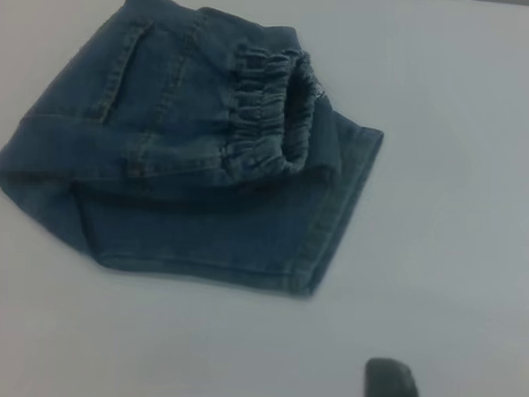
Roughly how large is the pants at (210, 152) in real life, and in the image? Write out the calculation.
Actual size ≈ 28.0 cm
Opposite edges: (50, 84), (352, 212)
Size in pixels = √((352 − 50)² + (212 − 84)²) = 328 px
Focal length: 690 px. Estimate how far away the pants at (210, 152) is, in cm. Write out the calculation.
Depth = focal length × actual size / size in pixels = 690 × 28.0 / 328 = 58.9 cm
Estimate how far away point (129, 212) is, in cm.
54.5
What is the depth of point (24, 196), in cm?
56.7
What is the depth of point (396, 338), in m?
0.498
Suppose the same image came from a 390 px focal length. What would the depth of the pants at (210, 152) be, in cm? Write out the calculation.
Depth = focal length × actual size / size in pixels = 390 × 28.0 / 328 = 33.3 cm
